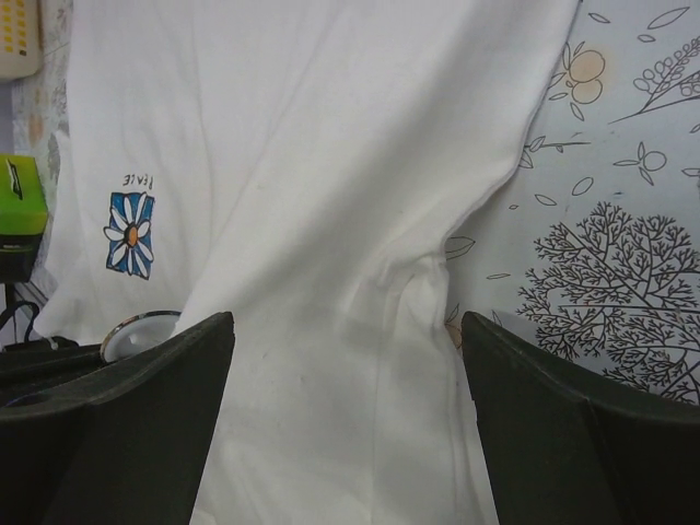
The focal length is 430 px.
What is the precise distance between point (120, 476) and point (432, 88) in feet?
0.495

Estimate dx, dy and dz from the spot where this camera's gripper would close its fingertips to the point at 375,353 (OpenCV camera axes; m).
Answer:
(0.013, 0.020, 0.043)

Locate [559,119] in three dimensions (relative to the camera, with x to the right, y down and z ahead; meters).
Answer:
(0.069, -0.049, 0.141)

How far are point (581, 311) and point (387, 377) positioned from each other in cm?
8.4

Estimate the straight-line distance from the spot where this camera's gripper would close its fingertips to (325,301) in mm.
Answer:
55

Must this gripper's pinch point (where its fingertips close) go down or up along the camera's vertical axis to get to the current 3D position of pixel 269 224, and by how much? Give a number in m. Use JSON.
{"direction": "up", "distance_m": 0.039}

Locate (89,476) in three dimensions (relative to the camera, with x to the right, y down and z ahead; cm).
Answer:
(-4.2, 3.3, 6.8)

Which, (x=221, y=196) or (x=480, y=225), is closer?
(x=480, y=225)

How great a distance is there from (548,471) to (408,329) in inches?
3.87

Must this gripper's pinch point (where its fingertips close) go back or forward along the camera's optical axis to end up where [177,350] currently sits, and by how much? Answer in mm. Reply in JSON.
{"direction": "back", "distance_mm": 45}

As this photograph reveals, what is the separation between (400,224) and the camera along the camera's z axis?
0.180m

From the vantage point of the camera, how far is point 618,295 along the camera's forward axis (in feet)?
0.439

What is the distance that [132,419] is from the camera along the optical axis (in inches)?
3.19

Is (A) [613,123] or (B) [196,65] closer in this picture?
(A) [613,123]

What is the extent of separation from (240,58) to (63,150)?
0.309 meters

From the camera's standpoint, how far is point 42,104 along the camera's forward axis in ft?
1.765

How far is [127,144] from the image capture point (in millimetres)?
364

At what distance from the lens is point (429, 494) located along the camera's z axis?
0.592 ft

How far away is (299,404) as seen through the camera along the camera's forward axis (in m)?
0.221

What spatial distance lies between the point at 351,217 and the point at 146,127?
0.796 feet

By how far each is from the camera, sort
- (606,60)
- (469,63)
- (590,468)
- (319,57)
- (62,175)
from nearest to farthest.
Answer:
(590,468) → (606,60) → (469,63) → (319,57) → (62,175)

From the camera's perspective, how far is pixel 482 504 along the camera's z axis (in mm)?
171

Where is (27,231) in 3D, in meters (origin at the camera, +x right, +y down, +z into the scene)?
(-0.430, -0.048, 0.566)

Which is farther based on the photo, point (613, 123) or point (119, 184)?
point (119, 184)

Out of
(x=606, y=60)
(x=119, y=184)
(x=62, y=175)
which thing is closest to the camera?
(x=606, y=60)

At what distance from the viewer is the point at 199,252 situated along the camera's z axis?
30.0 centimetres

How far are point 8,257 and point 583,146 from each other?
0.726m
